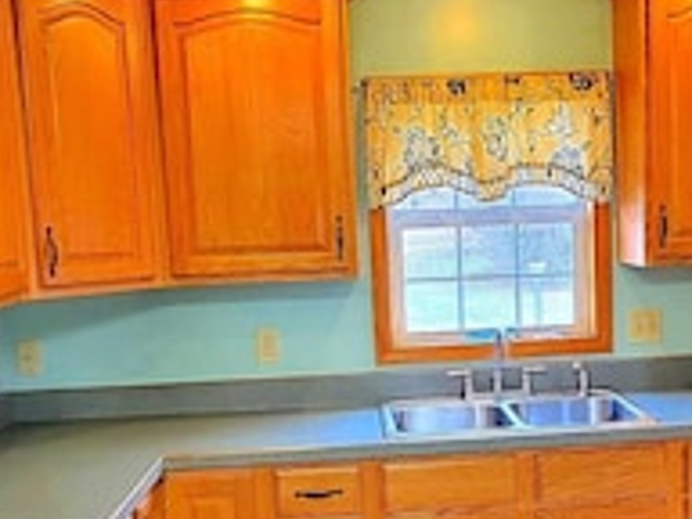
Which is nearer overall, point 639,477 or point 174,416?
point 639,477

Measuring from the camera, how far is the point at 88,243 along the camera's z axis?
2.73 metres

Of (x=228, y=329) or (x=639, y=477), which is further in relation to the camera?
(x=228, y=329)

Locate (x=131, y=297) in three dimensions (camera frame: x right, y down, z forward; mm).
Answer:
(-696, 131, 3219)

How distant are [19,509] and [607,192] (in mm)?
2008

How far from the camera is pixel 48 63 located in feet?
8.78

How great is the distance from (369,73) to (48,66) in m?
1.01

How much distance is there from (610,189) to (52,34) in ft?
5.81

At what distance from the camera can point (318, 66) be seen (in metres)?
2.88

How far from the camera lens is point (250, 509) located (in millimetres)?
2668

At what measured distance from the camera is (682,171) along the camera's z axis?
2.86 m

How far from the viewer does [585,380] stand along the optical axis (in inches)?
125

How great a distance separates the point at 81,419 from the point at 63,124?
1.02 meters

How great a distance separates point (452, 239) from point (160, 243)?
3.28 ft

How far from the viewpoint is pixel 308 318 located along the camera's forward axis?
127 inches

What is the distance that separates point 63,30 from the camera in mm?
2712

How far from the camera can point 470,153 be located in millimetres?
3103

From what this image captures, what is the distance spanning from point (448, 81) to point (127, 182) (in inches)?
41.7

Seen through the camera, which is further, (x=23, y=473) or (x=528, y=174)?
(x=528, y=174)

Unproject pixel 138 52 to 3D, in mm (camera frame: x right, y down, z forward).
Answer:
(-586, -595, 2849)

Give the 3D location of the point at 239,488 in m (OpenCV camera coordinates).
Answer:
(-0.29, 0.65, 2.67)
